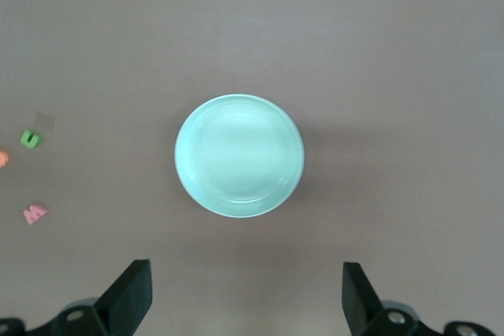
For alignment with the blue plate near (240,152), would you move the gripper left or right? Left.
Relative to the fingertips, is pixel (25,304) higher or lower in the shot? Lower.
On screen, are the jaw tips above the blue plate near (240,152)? No.
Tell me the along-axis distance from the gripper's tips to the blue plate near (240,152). 36.5 centimetres.
